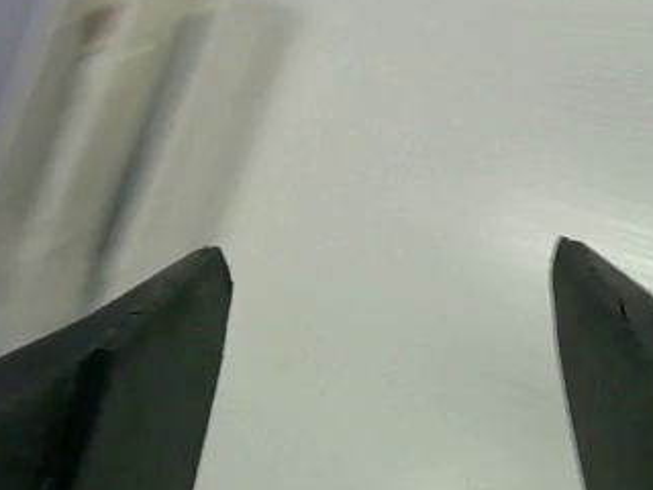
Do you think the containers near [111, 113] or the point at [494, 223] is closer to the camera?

It looks like the point at [494, 223] is nearer.

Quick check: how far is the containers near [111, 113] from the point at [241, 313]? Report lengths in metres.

I get 0.181 m.

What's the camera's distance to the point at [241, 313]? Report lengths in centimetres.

50.2 cm or so.

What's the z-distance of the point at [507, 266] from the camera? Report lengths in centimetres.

The camera is 39.1 cm from the point at [507, 266].

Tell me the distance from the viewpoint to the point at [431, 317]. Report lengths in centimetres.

Maybe 41.6 cm.

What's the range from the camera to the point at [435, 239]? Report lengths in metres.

About 0.419 m from the camera.

